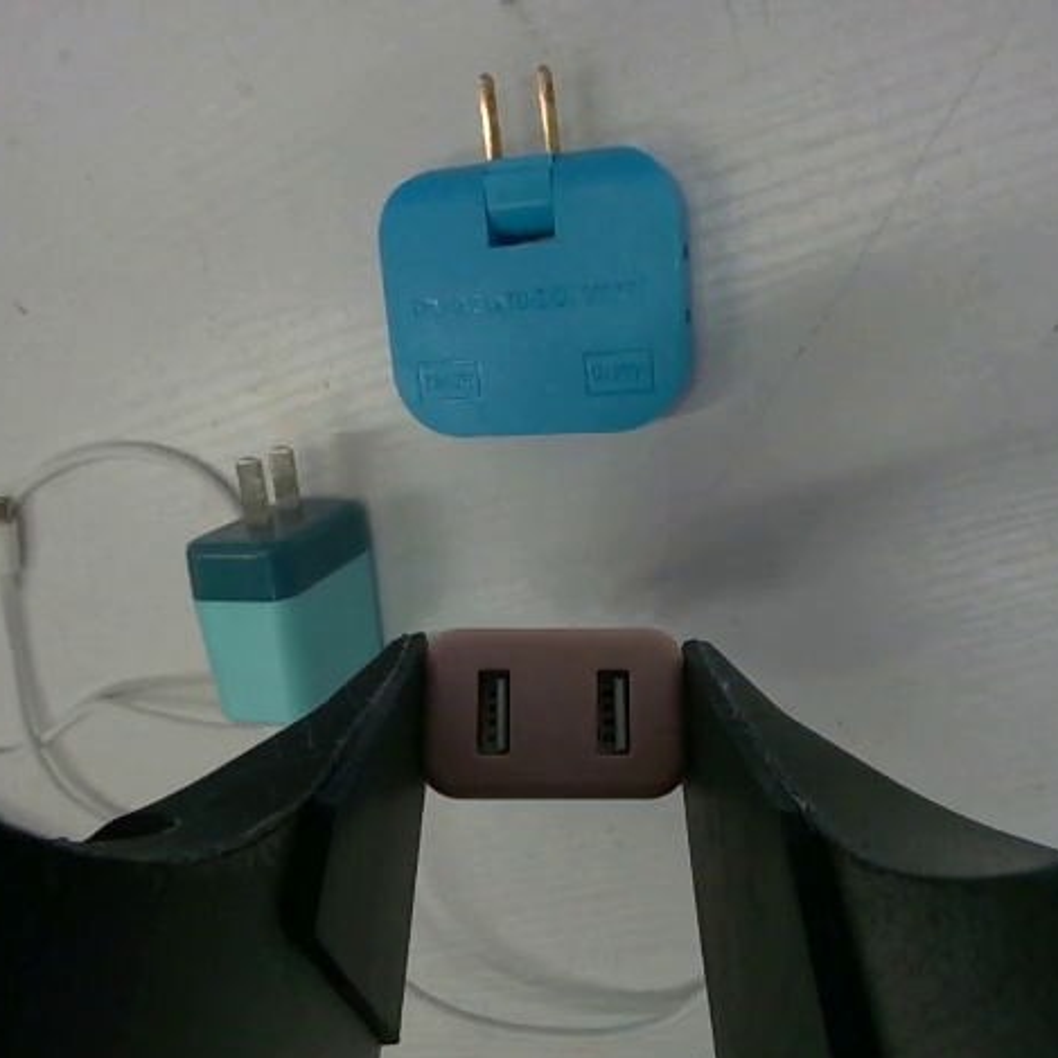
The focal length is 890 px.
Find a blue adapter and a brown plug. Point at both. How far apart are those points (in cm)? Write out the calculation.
Blue adapter: pixel (535, 285), depth ~ 18.1 cm
Brown plug: pixel (553, 718), depth ~ 13.1 cm
Offset across the image ~ 7.9 cm
Depth offset = 18.1 - 13.1 = 5.0 cm
Straight-line distance = sqrt(offset across the image**2 + depth offset**2) = sqrt(7.9**2 + 5.0**2) = 9.3 cm
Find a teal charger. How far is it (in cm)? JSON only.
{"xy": [289, 598], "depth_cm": 19.3}
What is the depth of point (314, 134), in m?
0.202
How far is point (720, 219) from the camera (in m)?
0.183
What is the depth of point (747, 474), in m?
0.197
